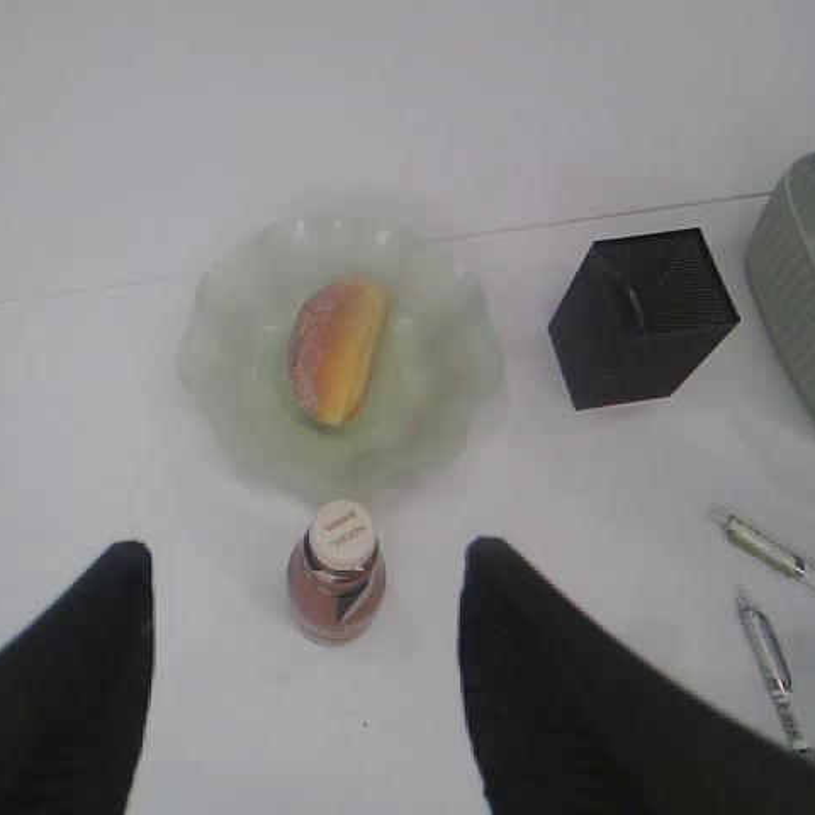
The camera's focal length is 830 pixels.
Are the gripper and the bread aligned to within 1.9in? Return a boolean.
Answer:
false
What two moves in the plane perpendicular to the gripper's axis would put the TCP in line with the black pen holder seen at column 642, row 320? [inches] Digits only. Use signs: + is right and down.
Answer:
8.2, 3.0
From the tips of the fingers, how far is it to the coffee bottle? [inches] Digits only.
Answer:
11.5
